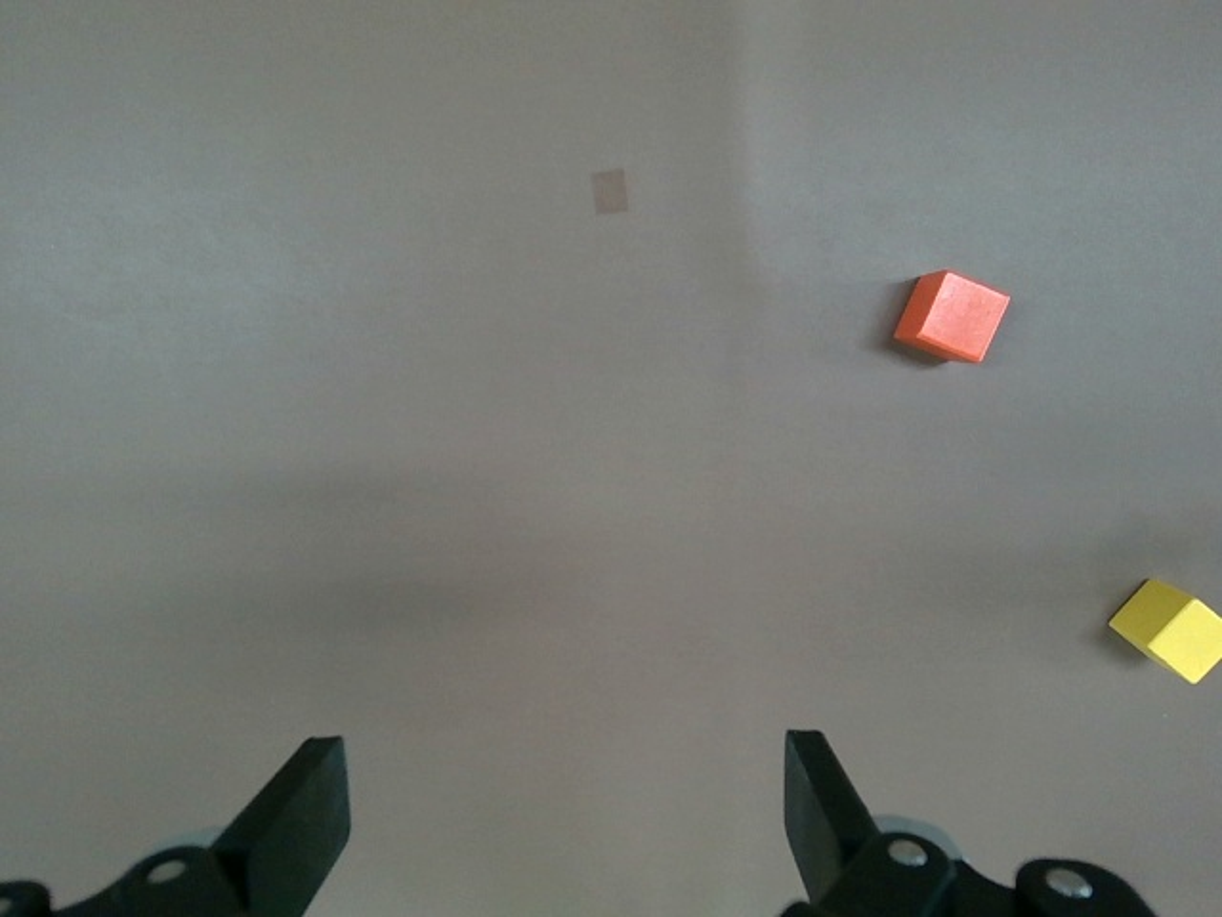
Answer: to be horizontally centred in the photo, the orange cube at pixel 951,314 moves left.
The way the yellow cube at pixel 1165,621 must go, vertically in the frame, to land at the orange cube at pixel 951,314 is up.
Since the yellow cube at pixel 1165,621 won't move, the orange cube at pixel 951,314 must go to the right in the image to meet it.
